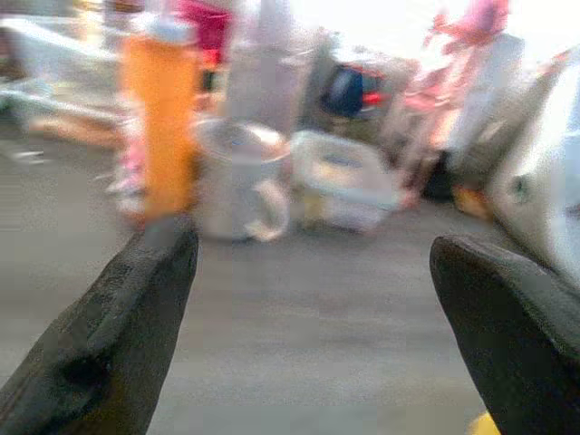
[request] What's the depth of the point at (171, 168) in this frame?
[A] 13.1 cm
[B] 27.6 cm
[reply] B
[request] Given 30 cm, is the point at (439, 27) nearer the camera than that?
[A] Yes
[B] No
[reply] B
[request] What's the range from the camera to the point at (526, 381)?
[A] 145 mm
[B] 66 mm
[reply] B
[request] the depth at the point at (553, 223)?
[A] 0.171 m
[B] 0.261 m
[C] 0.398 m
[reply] C
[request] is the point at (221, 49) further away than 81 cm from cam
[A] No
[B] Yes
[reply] A
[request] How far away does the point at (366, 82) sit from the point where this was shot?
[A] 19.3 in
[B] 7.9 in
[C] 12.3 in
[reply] A
